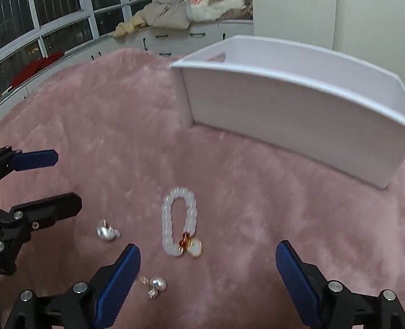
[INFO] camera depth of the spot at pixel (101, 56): 59.0 centimeters.
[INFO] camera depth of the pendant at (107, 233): 19.0 centimeters.
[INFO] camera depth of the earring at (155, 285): 14.7 centimeters.
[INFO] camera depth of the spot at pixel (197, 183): 22.2 centimeters.
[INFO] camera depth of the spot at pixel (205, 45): 136.2 centimeters.
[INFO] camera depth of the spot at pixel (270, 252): 15.4 centimeters.
